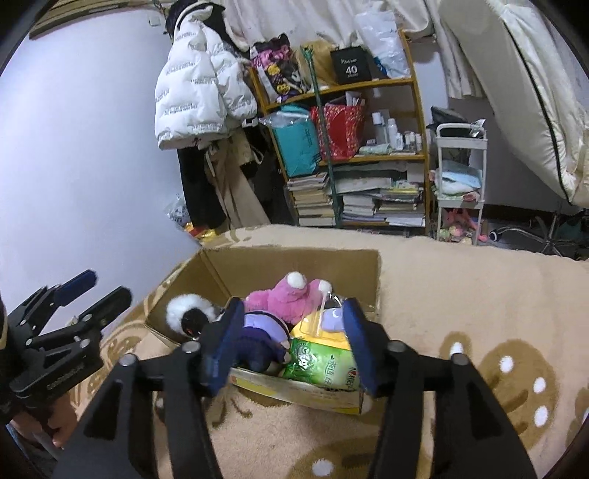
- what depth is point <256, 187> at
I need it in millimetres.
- 1198 millimetres.
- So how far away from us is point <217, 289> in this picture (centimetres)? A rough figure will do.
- 34 centimetres.
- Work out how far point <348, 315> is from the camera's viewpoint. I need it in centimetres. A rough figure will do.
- 11 centimetres.
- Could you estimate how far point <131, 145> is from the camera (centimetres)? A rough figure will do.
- 90 centimetres.
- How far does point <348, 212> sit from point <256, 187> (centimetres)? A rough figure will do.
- 50 centimetres.
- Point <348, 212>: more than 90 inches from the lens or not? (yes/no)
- No.
